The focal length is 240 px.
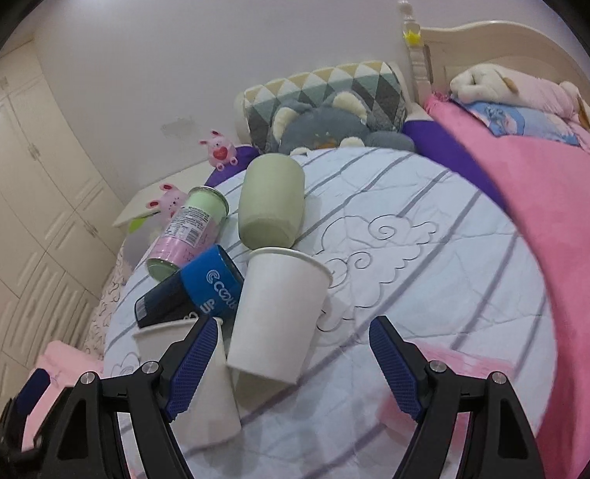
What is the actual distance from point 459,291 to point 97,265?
200.2 cm

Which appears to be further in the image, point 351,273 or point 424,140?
point 424,140

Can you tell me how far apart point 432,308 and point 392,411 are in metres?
0.10

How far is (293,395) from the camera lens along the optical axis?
0.490 ft

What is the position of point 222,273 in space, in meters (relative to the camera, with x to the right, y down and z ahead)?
(-0.059, 0.027, 0.186)

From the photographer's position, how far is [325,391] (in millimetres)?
146

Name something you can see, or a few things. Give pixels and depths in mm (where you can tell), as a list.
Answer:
- pale green cup (269, 201): 234 mm
- pink blanket (549, 232)

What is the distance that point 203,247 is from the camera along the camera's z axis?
264 mm

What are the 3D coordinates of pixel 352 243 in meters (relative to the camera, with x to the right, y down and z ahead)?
(0.057, 0.004, 0.235)

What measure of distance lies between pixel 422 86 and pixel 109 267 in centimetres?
228.1

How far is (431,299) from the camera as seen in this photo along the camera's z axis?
0.548ft

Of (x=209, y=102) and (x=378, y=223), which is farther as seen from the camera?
(x=209, y=102)

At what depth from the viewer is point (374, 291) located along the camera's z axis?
0.626ft

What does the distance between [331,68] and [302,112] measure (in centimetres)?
29.4

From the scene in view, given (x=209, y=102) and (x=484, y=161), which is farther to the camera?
(x=209, y=102)

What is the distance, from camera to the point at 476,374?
0.258 ft

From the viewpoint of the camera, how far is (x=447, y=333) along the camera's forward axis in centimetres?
14.3

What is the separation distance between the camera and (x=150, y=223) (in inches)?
40.17
